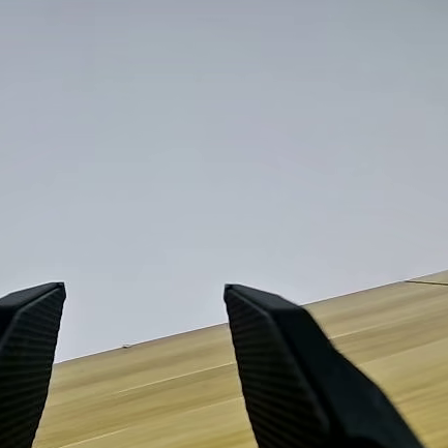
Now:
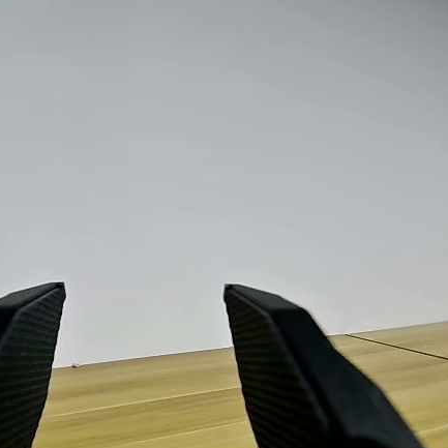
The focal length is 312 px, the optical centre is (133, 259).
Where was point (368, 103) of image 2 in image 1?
[397, 28]
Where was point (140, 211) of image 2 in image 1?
[164, 185]
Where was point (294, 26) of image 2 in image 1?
out of view
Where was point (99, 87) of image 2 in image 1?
[105, 64]
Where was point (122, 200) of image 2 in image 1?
[144, 177]
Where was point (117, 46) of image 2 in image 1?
[117, 17]
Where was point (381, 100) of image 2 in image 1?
[410, 23]
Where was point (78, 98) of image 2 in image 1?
[85, 80]
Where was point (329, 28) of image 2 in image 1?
out of view
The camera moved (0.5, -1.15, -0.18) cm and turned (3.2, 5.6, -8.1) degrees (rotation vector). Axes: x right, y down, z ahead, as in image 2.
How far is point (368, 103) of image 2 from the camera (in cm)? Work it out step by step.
In image 1: (397, 28)
Lens distortion: too large to triangulate
Depth by eye ≈ 89.9 cm
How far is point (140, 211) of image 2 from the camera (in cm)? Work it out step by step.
In image 1: (164, 185)
Lens distortion: small
With the camera's turn undone = (164, 185) rotated by (-3.2, -5.6, 8.1) degrees = (142, 206)
Parallax in y = 206 - 211 = -5 px, too small to triangulate
Depth by eye ≈ 81.8 cm
